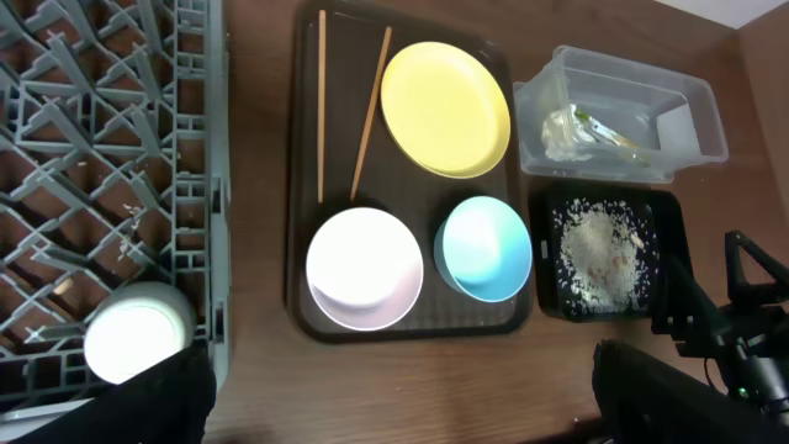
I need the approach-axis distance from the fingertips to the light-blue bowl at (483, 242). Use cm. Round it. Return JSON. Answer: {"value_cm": 36}
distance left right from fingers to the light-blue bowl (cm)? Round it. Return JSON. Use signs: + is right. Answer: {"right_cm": 11}
